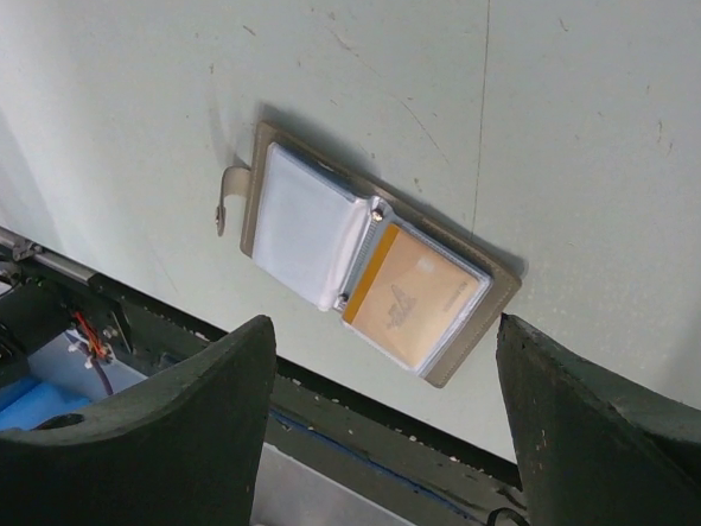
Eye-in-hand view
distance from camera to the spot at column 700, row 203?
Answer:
180 millimetres
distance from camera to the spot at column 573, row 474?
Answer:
85 millimetres
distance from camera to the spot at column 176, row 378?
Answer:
98 millimetres
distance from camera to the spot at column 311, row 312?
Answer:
351 millimetres
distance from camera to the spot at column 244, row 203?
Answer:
314 millimetres
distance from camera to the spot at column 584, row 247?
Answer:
215 millimetres
